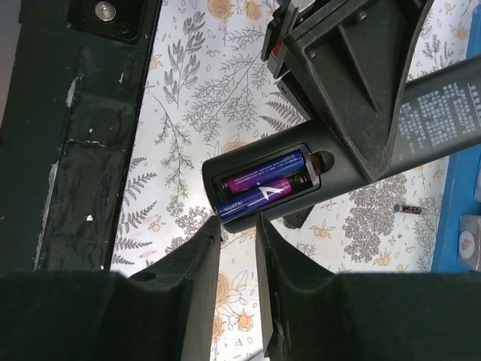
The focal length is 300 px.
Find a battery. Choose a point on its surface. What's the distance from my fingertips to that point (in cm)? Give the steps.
Where the fingertips would meet: pixel (238, 221), depth ≈ 14.9 cm
Battery: pixel (269, 171), depth ≈ 15.9 cm
Ahead = object depth - fingertip depth = 15.9 - 14.9 = 1.0 cm
Right of the fingertips ≈ 1.7 cm
Down from the fingertips ≈ -2.6 cm
Distance = sqrt(ahead^2 + right^2 + down^2) = sqrt(1.0^2 + 1.7^2 + (-2.6)^2) = 3.3 cm
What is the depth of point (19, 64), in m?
0.286
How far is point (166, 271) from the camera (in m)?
0.079
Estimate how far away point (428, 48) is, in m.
0.393
